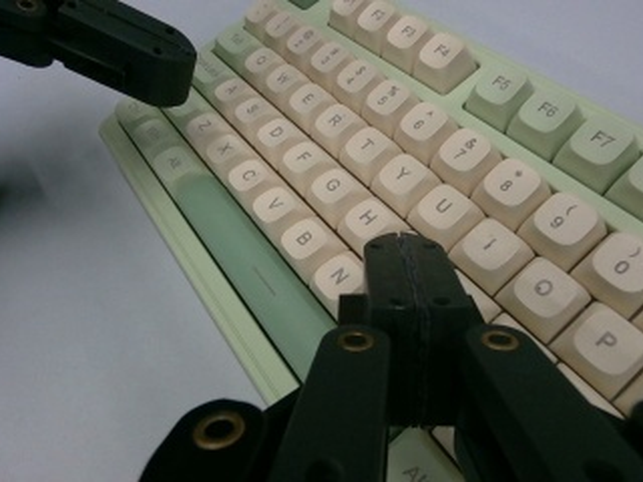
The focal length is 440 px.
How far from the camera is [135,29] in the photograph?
14.9cm

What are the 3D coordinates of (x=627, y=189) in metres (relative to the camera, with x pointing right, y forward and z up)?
(0.085, 0.114, 0.014)

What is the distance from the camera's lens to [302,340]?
0.413 ft

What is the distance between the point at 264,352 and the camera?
13.2 cm

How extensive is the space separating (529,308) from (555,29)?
6.48 inches

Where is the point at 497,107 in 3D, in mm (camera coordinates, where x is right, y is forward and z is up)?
(59, 140, 45)

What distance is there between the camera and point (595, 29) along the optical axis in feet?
0.643

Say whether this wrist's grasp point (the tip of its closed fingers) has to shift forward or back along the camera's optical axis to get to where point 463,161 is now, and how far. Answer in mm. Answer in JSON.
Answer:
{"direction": "forward", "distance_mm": 24}

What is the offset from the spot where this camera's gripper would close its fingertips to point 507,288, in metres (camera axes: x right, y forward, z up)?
(0.032, 0.004, -0.006)

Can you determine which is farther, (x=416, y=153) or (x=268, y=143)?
(x=268, y=143)

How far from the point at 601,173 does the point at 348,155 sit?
0.264 ft

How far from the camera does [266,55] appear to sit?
0.645ft

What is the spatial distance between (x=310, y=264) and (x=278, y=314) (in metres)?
0.018

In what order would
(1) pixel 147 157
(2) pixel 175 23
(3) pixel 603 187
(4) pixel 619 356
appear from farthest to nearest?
(2) pixel 175 23 > (1) pixel 147 157 > (3) pixel 603 187 > (4) pixel 619 356

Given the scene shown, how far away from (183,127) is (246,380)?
0.109 meters

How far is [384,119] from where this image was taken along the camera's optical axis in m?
0.156

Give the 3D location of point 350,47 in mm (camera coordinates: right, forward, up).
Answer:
(13, 187, 84)

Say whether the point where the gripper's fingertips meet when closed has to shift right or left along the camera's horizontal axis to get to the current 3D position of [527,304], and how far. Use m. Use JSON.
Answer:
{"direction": "right", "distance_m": 0.035}

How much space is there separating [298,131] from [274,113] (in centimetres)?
1.5

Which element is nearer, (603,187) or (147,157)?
(603,187)

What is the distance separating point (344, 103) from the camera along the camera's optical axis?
0.566 feet

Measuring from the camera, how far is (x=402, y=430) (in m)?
0.102

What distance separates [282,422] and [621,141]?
0.393 ft

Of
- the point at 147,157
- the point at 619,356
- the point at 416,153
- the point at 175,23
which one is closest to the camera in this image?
the point at 619,356

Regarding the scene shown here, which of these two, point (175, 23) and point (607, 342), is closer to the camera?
point (607, 342)

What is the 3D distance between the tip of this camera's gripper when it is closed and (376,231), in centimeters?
2.5

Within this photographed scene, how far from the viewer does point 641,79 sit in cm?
17.4
